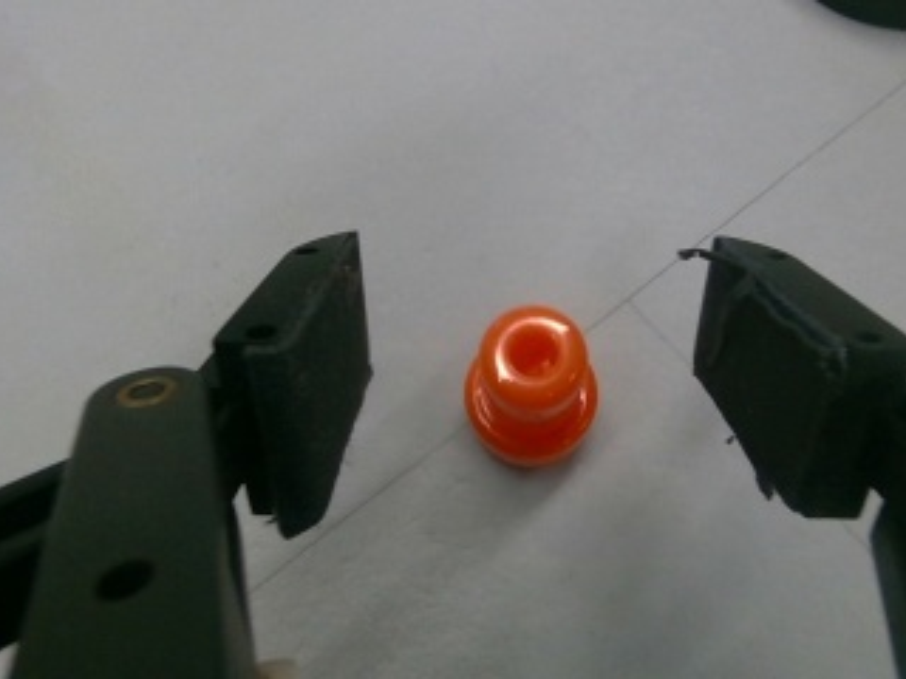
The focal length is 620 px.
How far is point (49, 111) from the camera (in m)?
0.17
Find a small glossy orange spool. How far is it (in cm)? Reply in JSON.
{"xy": [530, 380], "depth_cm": 9.9}
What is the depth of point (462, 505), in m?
0.12
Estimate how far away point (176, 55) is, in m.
0.17
